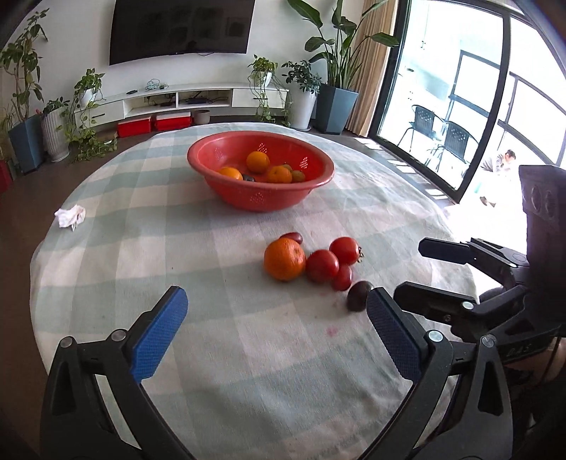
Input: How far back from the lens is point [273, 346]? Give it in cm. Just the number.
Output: 15.4
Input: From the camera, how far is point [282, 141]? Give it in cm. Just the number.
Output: 35.1
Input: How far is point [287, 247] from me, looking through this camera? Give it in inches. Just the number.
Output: 7.6
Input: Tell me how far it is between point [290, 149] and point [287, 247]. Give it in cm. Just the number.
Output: 21.5
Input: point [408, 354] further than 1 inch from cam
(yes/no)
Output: Yes.
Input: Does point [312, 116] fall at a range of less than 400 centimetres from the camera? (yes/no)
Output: Yes.
